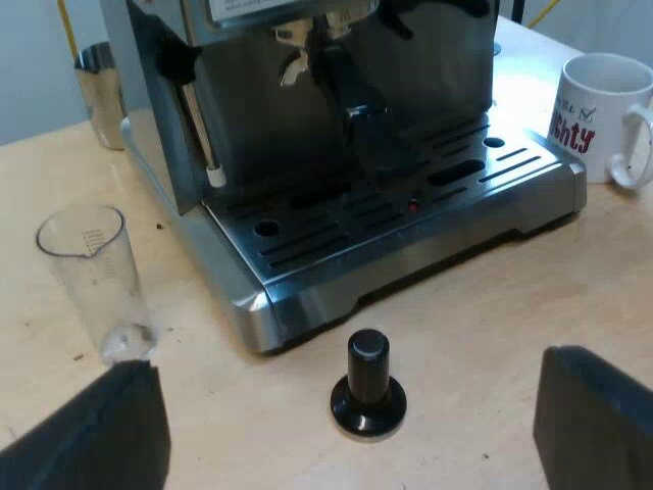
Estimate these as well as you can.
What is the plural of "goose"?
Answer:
Geese
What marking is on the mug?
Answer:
It has dark lettering and a ticked checkbox, with part of a word in red.
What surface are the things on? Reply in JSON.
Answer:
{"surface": "light wooden tabletop"}
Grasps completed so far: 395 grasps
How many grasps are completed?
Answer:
395 grasps
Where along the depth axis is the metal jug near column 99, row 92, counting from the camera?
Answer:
~61.5 centimetres.
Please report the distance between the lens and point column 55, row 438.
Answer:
~8.6 centimetres.
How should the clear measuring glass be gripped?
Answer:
Gently, around its sides
